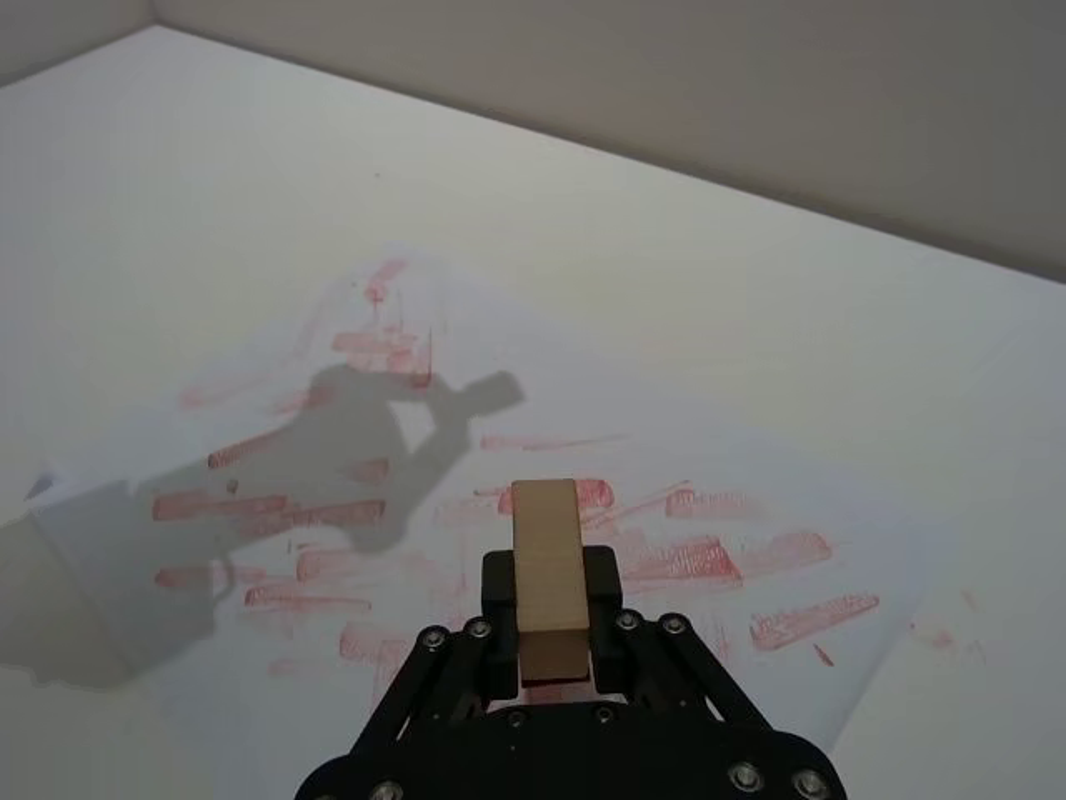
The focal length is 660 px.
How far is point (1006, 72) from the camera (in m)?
0.246
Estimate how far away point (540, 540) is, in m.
0.167
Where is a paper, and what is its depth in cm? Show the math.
Pixel: (264, 540)
Edges: (60, 550), (850, 478)
Size in the image = sqrt((850 - 60)^2 + (550 - 478)^2) = 793 px
Actual size: about 29.6 cm
Depth = focal length * actual size / size in the image = 660 * 29.6 / 793 = 24.6 cm
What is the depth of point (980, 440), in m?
0.232
